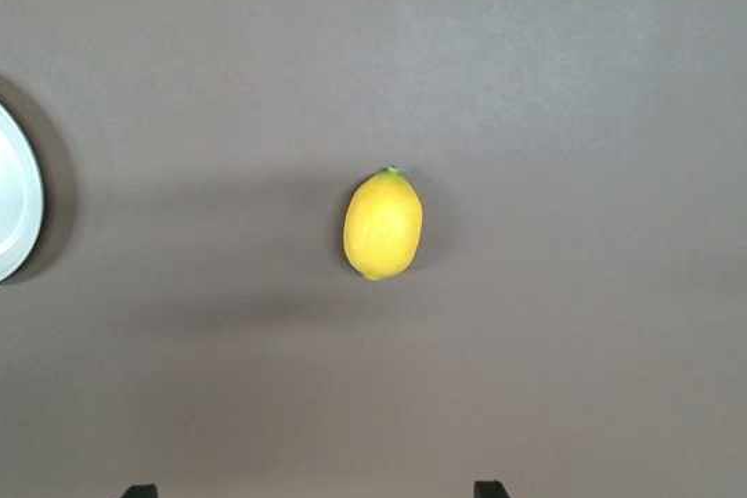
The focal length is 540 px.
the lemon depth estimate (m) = 0.40
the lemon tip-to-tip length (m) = 0.09
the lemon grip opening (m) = 0.06
